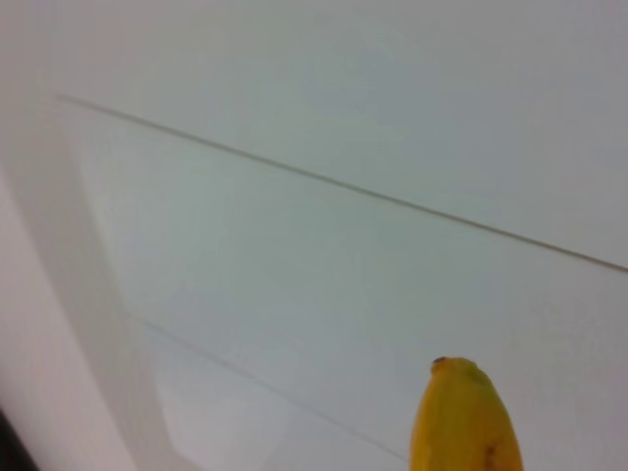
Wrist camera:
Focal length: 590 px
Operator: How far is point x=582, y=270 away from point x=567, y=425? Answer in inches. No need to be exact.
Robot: That's roughly 7 in.
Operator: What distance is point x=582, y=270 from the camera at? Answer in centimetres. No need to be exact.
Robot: I'd say 46 cm.
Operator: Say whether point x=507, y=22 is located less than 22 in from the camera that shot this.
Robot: Yes.
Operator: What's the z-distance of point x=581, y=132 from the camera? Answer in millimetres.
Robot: Depth: 404 mm.
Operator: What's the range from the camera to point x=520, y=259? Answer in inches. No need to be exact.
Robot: Looks like 19 in.
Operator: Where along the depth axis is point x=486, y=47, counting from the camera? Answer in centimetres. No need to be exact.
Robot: I'd estimate 40 cm.
